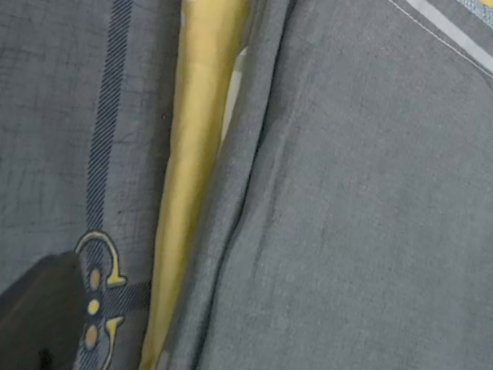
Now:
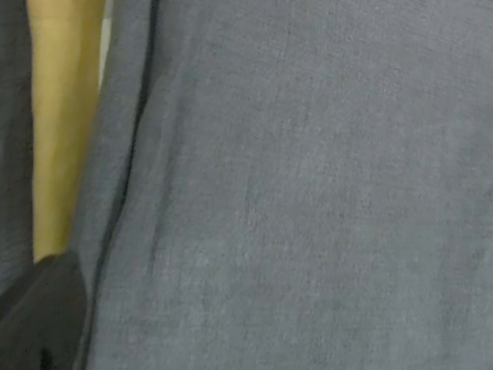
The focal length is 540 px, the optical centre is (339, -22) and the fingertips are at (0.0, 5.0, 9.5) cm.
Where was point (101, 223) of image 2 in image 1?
[226, 226]
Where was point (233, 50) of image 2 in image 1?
[324, 110]
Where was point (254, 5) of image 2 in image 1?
[340, 77]
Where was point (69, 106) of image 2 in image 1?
[203, 133]
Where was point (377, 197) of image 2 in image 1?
[417, 260]
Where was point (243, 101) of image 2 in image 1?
[327, 153]
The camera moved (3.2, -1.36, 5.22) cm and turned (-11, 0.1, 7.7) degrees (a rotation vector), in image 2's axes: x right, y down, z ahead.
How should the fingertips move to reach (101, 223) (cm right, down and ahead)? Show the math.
In image 1: (226, 226)
Lens distortion: small
Without the rotation = (226, 226) rotated by (11, -0.1, -7.7) degrees = (258, 121)
Shift in x = 258 − 101 = 157 px
Pixels from centre = 258 − 339 = -81 px
Depth = (focal length × move right − pixels from centre × move ahead) / shift = (540 × 3.2 − (-81) × 5.22) / 157 = (1728 − (-422.82)) / 157 = 2150.82 / 157 = 13.7 cm
Right of the camera ≈ -6.1 cm
Down from the camera ≈ 5.8 cm
Offset = (right, down, depth) − fingertips = (-6.1, 5.8, 13.7) − (0.0, 5.0, 9.5) = (-6.1, 0.8, 4.2) cm
Between the fingers? no
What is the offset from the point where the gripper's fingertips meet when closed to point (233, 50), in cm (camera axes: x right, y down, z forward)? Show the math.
In image 1: (324, 110)
Lens distortion: small
Without the rotation = (324, 110) rotated by (11, -0.1, -7.7) degrees = (334, 5)
Shift in x = 334 − 233 = 101 px
Pixels from centre = 334 − 339 = -5 px
Depth = (focal length × move right − pixels from centre × move ahead) / shift = (540 × 3.2 − (-5) × 5.22) / 101 = (1728 − (-26.1)) / 101 = 1754.1 / 101 = 17.4 cm
Right of the camera ≈ -3.4 cm
Down from the camera ≈ 2.1 cm
Offset = (right, down, depth) − fingertips = (-3.4, 2.1, 17.4) − (0.0, 5.0, 9.5) = (-3.4, -2.9, 7.9) cm
Between the fingers? no
